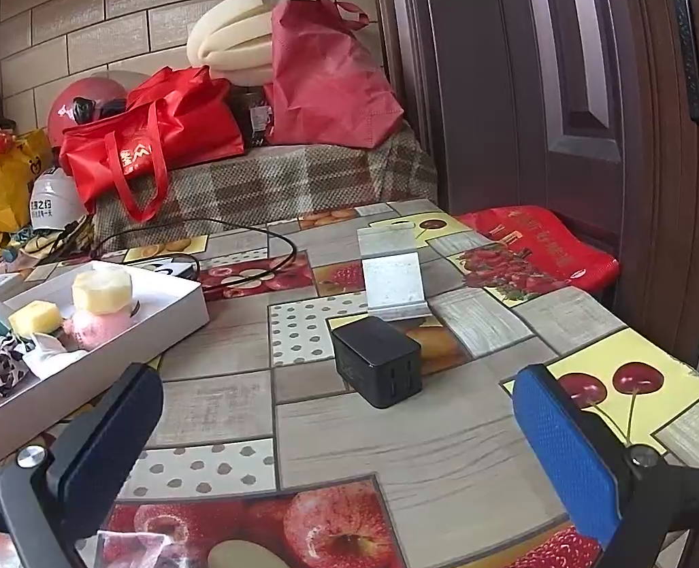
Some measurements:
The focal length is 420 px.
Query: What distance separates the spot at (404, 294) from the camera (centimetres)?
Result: 40.8
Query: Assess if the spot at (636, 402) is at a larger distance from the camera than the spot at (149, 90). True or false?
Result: False.
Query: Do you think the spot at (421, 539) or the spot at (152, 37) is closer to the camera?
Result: spot at (421, 539)
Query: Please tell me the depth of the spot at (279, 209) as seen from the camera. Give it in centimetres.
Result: 83.4
